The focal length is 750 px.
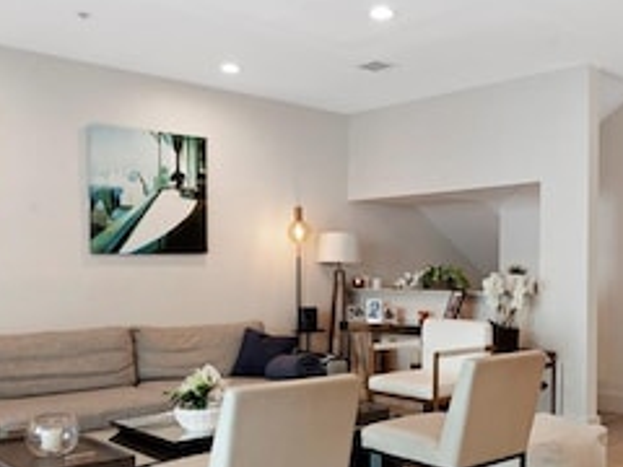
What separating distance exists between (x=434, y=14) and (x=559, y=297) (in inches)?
88.5

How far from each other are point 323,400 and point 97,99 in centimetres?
386

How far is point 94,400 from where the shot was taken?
14.9 ft

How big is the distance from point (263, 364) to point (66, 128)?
2.15 meters

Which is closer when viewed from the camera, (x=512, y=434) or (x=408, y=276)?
(x=512, y=434)

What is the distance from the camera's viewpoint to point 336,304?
6.76 m

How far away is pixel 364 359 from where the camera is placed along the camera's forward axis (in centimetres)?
646

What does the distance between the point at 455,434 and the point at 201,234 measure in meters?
3.50

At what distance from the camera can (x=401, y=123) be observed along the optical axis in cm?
656

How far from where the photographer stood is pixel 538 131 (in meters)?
5.49

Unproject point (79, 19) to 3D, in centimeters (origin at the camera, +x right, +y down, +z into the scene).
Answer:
(-133, -125, 467)

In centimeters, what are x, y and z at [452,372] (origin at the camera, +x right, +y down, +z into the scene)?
(99, 96, 504)

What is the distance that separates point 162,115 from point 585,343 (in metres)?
3.56

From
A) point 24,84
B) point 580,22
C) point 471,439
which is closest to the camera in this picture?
point 471,439

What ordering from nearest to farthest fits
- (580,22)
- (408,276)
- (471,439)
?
(471,439), (580,22), (408,276)

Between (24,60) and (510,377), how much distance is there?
3.97 meters

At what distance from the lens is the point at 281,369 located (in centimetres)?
526

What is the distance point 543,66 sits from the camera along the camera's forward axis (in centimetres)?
531

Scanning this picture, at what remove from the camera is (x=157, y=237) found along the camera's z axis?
5797 mm

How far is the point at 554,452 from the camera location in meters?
3.74

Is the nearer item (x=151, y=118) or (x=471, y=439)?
(x=471, y=439)

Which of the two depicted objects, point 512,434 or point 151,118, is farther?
point 151,118

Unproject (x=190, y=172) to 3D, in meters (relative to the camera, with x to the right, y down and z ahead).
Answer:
(-0.90, -0.46, 6.00)
